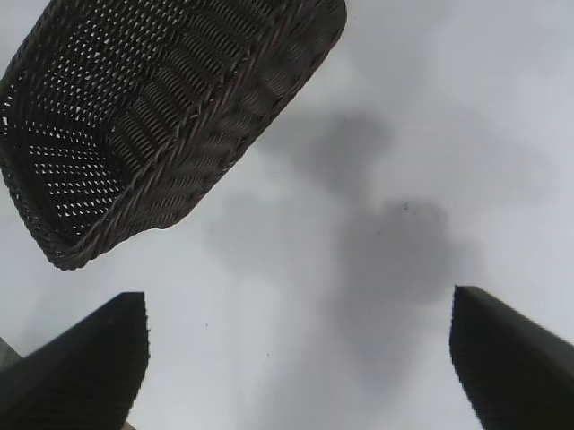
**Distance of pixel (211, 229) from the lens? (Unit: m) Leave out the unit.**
0.346

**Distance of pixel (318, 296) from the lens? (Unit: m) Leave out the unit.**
0.296

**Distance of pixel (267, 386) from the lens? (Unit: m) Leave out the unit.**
0.298

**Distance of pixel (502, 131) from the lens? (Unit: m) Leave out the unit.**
0.267

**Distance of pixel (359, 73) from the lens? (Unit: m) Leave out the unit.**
0.316

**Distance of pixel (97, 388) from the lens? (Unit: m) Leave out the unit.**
0.094

